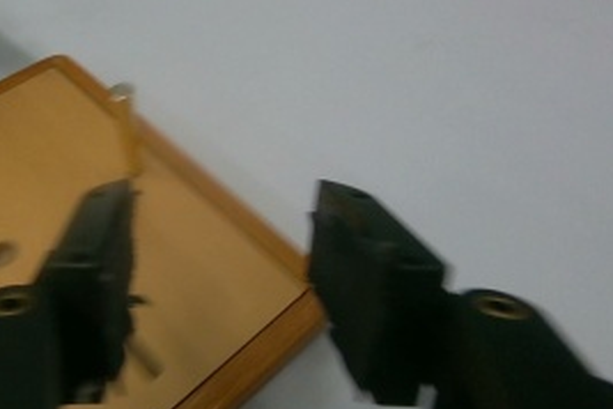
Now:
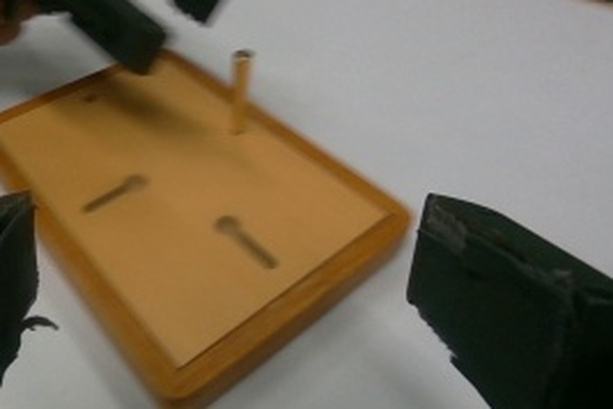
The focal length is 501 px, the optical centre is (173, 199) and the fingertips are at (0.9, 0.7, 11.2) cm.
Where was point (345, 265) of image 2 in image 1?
[244, 372]
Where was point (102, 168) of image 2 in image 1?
out of view
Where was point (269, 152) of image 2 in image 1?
[168, 202]
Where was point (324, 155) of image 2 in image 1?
[236, 204]
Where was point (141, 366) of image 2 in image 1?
out of view
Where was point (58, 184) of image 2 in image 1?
out of view
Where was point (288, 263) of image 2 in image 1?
[175, 368]
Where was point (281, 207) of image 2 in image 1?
[175, 285]
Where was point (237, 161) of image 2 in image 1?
[127, 217]
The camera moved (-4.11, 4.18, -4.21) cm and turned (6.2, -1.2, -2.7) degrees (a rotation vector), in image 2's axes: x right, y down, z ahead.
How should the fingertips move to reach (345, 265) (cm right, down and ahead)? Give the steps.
Same point in image 1: (244, 372)
Lens distortion: small
Without the rotation = (244, 372) rotated by (-6.2, 1.2, 2.7) degrees = (248, 440)
Parallax in y = 440 - 265 = 175 px
Pixels from centre = 440 - 199 = 241 px
Depth = (focal length * move down - pixels from centre * move ahead) / parallax = (501 * 4.18 - 241 * (-4.21)) / 175 = (2094.18 - (-1014.61)) / 175 = 3108.79 / 175 = 17.8 cm
Right of the camera = (x - centre x) * depth / focal length = (345 - 173) * 17.8 / 501 = 6.1 cm
Down from the camera = (y - centre y) * depth / focal length = (265 - 199) * 17.8 / 501 = 2.3 cm
Offset = (right, down, depth) - fingertips = (6.1, 2.3, 17.8) - (0.9, 0.7, 11.2) = (5.2, 1.6, 6.6) cm
Between the fingers? no
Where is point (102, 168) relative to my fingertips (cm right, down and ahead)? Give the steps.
Same point in image 1: out of view, so can't triangulate
Depth ~ 22.0 cm
Right of the camera = (x - centre x) * depth / focal length = (102 - 173) * 22.0 / 501 = -3.1 cm
Down from the camera = (y - centre y) * depth / focal length = (168 - 199) * 22.0 / 501 = -1.4 cm
Offset = (right, down, depth) - fingertips = (-3.1, -1.4, 22.0) - (0.9, 0.7, 11.2) = (-4.0, -2.1, 10.8) cm
Between the fingers? no
